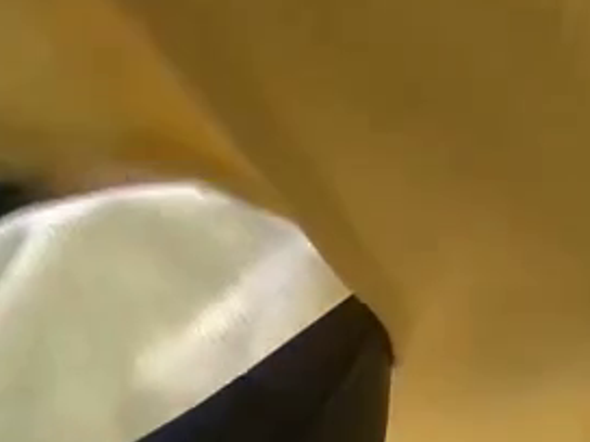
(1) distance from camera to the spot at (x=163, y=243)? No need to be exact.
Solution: Around 34 cm
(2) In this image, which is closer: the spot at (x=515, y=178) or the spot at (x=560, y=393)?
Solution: The spot at (x=515, y=178)
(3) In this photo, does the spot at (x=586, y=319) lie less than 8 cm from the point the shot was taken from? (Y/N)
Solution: N
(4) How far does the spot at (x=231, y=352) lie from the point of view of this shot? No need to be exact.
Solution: Around 30 cm
